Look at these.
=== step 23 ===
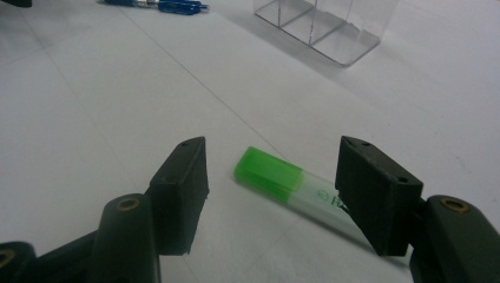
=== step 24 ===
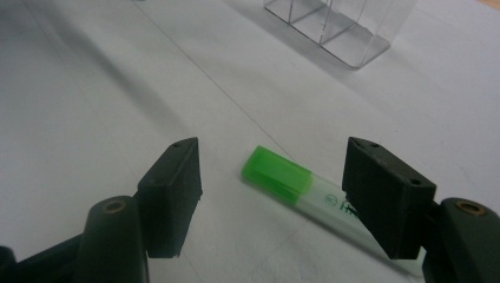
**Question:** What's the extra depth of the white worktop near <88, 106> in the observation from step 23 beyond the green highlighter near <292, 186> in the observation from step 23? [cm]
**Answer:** approximately 6.6cm

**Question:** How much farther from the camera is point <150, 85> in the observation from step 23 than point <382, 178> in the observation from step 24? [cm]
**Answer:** 15.6cm

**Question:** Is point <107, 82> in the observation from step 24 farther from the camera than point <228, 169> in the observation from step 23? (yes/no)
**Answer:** yes

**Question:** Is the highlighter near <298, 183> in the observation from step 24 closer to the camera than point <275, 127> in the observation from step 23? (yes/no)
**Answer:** yes

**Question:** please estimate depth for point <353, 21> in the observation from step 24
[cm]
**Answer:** approximately 22.6cm

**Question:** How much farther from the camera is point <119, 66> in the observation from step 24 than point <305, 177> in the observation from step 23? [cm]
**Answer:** 6.8cm

